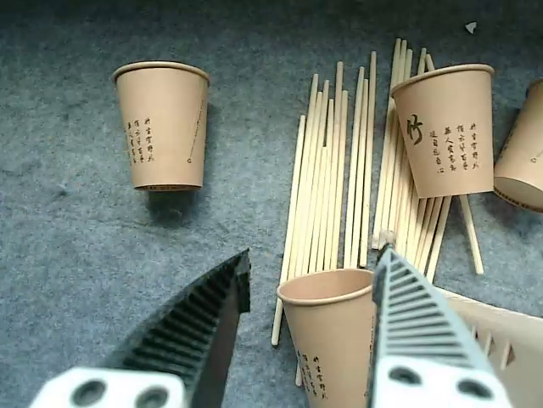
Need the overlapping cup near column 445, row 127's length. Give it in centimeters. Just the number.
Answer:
9.4
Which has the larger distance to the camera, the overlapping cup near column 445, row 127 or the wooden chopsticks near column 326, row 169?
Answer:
wooden chopsticks
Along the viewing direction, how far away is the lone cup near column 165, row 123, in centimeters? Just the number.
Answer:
28.3
